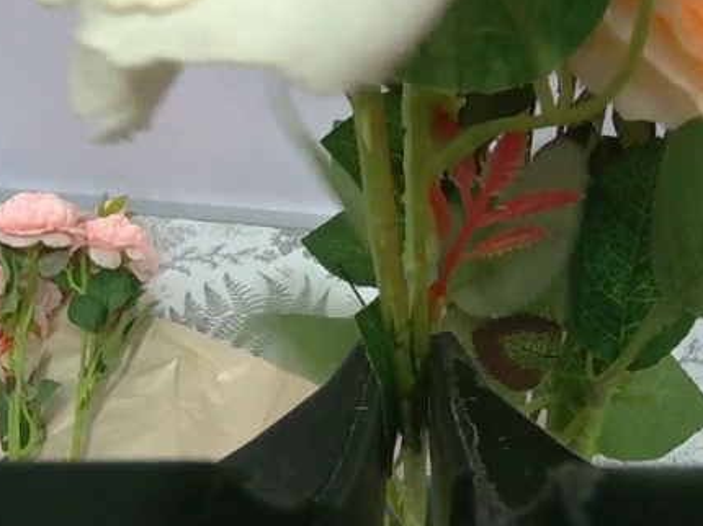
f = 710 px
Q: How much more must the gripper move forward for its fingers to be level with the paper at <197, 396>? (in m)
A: Approximately 0.174 metres.
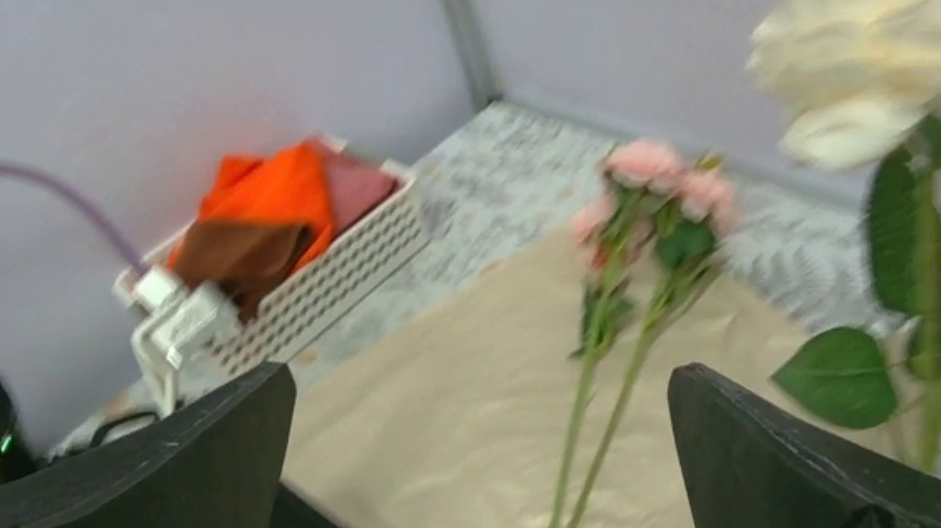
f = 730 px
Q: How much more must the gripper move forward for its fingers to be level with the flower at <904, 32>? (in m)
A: Approximately 0.045 metres.
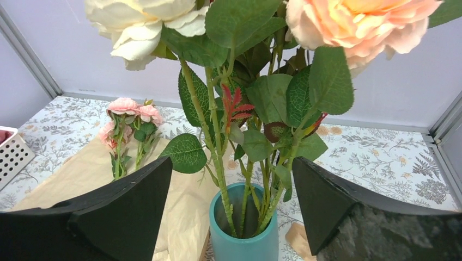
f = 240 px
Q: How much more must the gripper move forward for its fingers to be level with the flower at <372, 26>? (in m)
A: Approximately 0.022 metres.
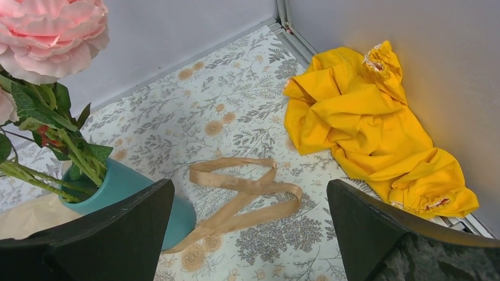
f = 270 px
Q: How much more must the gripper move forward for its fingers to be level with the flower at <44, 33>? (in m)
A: Approximately 0.049 metres.
